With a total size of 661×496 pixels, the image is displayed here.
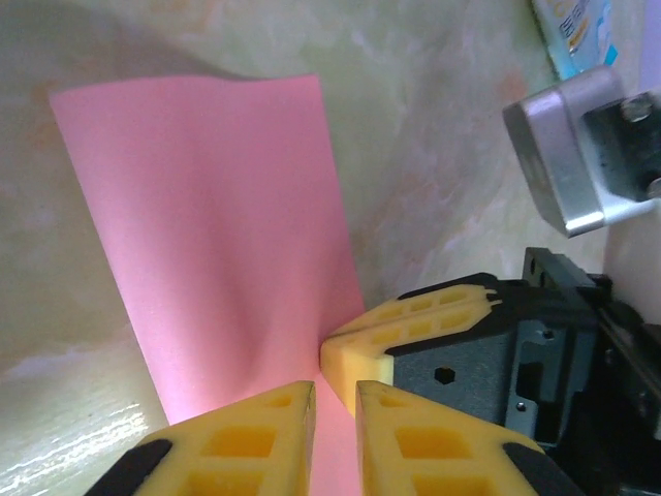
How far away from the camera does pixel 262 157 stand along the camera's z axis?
131 mm

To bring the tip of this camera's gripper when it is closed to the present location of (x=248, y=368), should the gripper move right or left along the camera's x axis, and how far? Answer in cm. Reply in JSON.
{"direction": "left", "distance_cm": 2.8}

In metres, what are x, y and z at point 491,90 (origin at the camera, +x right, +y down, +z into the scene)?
(0.090, -0.088, 0.226)

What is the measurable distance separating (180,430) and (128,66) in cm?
8.7

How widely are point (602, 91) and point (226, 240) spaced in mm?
108

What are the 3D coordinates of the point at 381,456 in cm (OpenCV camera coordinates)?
(0.8, 3.1, 6.0)

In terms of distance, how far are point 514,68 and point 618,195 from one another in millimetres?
175

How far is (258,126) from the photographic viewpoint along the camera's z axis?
128 millimetres

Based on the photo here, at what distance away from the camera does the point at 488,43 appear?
0.219 meters

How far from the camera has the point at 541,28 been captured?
0.839ft

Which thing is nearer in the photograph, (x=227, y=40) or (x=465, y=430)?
(x=465, y=430)

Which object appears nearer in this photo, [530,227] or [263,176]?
[263,176]

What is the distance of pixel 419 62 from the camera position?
7.10 inches

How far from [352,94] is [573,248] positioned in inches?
11.51

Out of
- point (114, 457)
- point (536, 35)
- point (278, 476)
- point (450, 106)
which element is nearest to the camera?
point (278, 476)

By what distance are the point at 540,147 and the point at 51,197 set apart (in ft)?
0.404

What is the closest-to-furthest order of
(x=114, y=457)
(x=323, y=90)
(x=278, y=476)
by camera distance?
(x=278, y=476), (x=114, y=457), (x=323, y=90)

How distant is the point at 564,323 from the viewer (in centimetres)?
11.2

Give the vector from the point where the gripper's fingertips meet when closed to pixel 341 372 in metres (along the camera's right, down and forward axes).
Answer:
(0.003, 0.014, 0.046)

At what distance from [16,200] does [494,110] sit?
0.745 ft

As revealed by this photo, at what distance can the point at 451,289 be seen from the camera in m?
0.153

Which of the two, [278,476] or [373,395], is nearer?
[278,476]

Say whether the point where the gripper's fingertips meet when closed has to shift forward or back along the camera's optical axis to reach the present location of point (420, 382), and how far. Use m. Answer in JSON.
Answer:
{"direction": "forward", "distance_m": 0.025}

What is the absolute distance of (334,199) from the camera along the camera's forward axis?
0.153 metres

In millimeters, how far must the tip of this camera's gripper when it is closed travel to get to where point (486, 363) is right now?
47

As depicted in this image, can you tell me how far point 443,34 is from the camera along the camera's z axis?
0.190m

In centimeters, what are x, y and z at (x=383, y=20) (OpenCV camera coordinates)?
(2.1, -9.1, 16.1)
